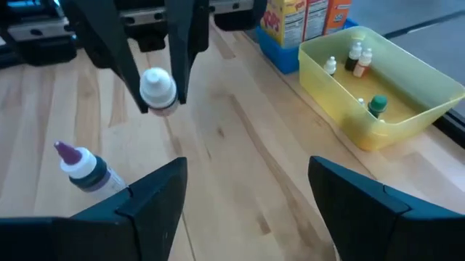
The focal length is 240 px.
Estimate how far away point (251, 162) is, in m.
0.314
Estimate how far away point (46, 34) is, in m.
0.159
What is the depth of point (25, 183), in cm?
32.1
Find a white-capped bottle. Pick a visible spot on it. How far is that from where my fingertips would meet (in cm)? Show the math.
Where the fingertips would meet: pixel (253, 171), depth ≈ 10.9 cm
White-capped bottle: pixel (157, 89), depth ≈ 10.9 cm
Forward = object depth − fingertip depth = 10.9 − 10.9 = 0.0 cm
Right of the fingertips ≈ -4.4 cm
Down from the fingertips ≈ -3.8 cm
Total distance = √(forward² + right² + down²) = √(0.0² + (-4.4)² + (-3.8)²) = 5.8 cm
